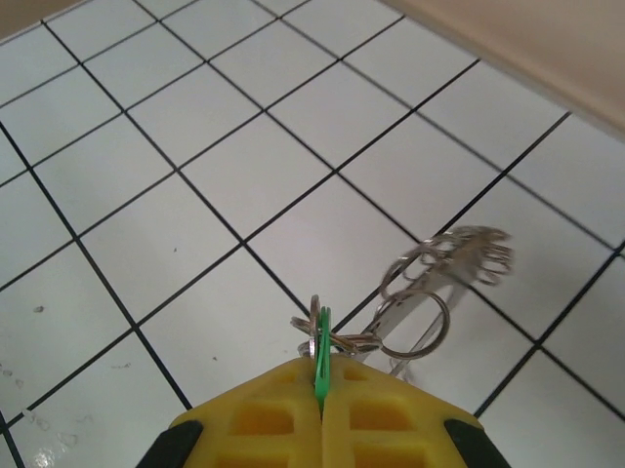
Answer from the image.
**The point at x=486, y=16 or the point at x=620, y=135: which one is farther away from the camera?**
I think the point at x=486, y=16.

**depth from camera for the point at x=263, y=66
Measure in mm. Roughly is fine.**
Its depth is about 397 mm.

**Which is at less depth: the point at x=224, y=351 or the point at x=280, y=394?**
The point at x=280, y=394 is closer.

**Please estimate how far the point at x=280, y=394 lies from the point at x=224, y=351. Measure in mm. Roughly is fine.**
Just about 210 mm.

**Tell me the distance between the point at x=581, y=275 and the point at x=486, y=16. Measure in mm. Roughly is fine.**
That's roughly 274 mm.

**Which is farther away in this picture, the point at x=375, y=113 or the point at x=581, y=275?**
It's the point at x=375, y=113.

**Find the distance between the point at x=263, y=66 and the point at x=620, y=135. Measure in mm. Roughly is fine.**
Somewhere around 337 mm.

